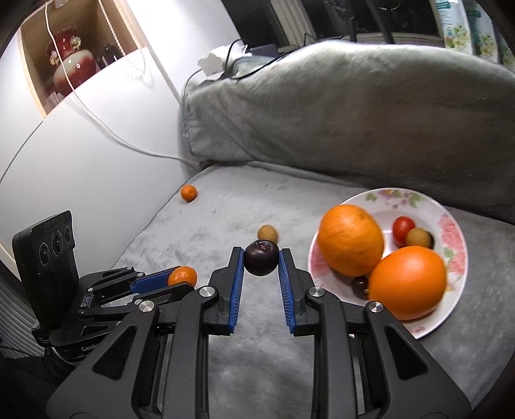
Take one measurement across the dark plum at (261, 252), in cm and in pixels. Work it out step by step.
Actual size ≈ 2.3 cm
Endpoints: (261, 240), (261, 276)
Size in pixels = 276 - 240 = 36 px
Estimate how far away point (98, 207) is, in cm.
34.7
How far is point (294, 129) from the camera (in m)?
0.274
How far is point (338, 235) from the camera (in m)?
0.153
